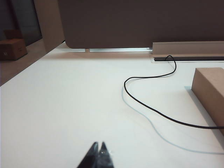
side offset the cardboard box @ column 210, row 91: right: 21.7 cm
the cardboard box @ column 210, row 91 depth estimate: 35.2 cm
